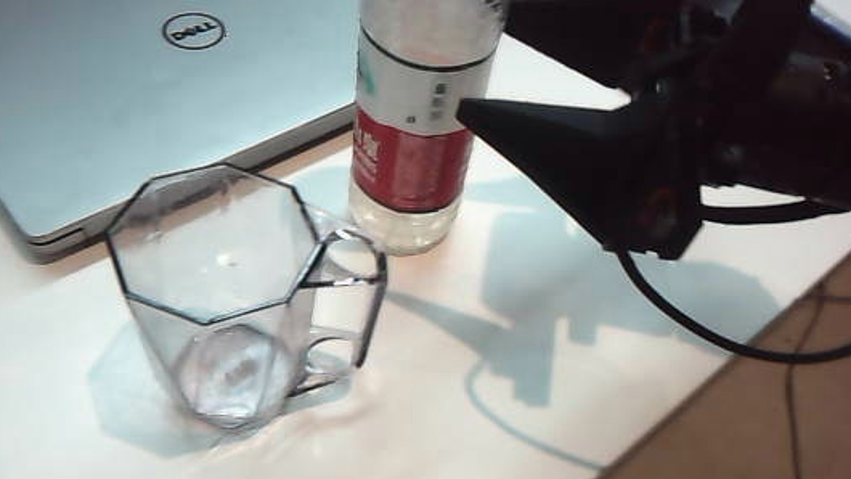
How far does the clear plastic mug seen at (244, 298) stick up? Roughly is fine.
Its top is 10 cm up.
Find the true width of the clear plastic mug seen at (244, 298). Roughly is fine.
That'd be about 9 cm.
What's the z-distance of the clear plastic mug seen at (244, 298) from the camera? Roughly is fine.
Its depth is about 34 cm.
